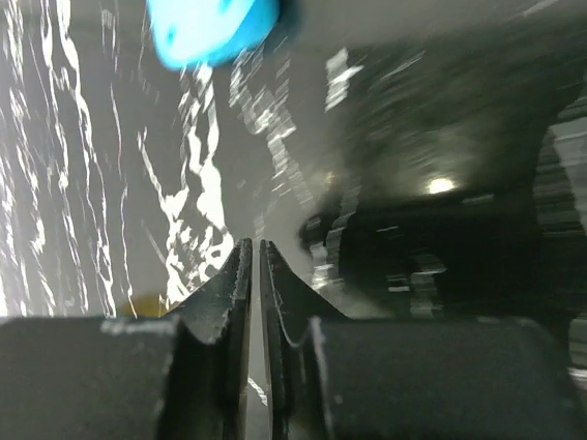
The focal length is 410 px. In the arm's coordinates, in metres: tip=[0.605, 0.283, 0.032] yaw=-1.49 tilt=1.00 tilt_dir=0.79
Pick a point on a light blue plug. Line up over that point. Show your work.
Light blue plug: pixel (212, 2)
Spot straight below the gripper: (283, 240)
Error right in the picture: about -0.014 m
Error up in the picture: about 0.087 m
Picture right, in the arm's axes = (cos(yaw), sin(yaw)) = (cos(-1.49), sin(-1.49)) = (0.081, -0.997)
Picture up, in the arm's axes = (-sin(yaw), cos(yaw)) = (0.997, 0.081)
Move = error right * picture right + error up * picture up = -0.014 * (0.081, -0.997) + 0.087 * (0.997, 0.081) = (0.086, 0.021) m
New position = tip + move = (0.605, 0.283) + (0.086, 0.021) = (0.691, 0.304) m
Distance to move = sqrt(0.086^2 + 0.021^2) = 0.089 m
Lined up before the move (within 0.02 m)? 0.089 >= 0.02, so no
